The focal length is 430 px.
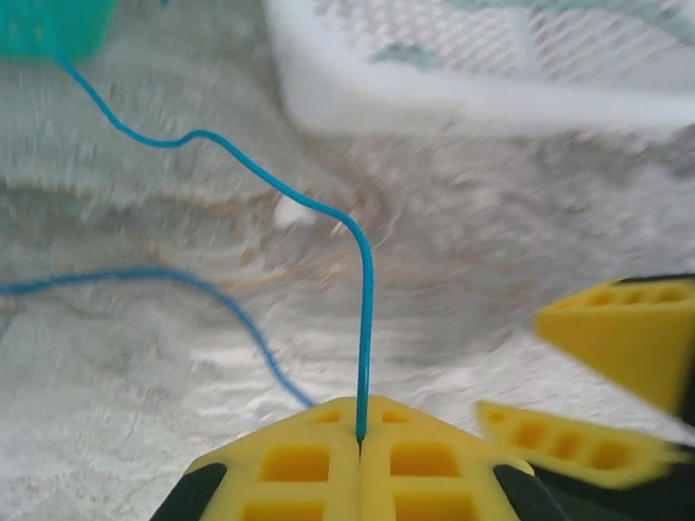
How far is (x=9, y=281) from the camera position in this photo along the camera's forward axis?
0.166m

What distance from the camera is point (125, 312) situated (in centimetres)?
18.0

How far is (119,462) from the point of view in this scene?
0.554ft

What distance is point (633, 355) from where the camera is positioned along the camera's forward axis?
0.166m

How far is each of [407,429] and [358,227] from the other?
164mm

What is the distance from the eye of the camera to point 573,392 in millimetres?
277

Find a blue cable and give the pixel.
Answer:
(366, 284)

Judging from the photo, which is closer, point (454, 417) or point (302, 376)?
point (302, 376)

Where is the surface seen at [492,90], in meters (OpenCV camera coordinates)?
(0.049, -0.059, 0.147)

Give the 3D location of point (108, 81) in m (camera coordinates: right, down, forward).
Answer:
(-0.114, -0.083, 0.196)

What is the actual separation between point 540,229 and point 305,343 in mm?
185

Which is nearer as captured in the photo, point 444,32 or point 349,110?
point 349,110

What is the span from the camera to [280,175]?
0.222 metres

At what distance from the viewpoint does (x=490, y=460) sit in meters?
0.065

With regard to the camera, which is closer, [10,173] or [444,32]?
[10,173]

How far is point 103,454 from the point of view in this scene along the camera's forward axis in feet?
0.549

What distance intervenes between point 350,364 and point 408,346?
0.036 meters

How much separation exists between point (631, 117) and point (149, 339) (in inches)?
9.06
